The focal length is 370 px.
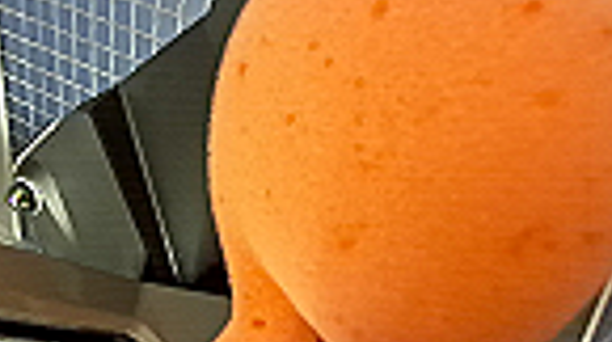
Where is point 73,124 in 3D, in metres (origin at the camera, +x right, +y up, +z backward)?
(-0.268, 0.054, -0.416)

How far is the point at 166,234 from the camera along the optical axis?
0.43m

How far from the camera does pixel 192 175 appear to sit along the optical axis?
1.307 feet

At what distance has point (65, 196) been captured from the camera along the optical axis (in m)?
0.45

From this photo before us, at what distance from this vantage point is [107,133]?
41.2 centimetres

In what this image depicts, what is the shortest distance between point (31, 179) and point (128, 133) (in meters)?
0.16

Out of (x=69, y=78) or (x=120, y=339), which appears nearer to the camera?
(x=120, y=339)

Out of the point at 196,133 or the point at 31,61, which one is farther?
the point at 31,61

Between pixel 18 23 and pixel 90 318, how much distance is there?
2.840ft

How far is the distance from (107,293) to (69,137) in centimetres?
29.1

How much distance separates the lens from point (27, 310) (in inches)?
7.01

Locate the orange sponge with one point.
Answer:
(424, 158)

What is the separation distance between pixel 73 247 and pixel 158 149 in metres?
0.19

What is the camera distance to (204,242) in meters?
0.40

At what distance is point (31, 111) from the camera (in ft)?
2.83

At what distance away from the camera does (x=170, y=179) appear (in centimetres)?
41.5

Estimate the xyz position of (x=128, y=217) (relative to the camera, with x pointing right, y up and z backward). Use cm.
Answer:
(-20.1, -5.3, -40.9)

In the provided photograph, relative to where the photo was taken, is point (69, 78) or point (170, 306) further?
point (69, 78)
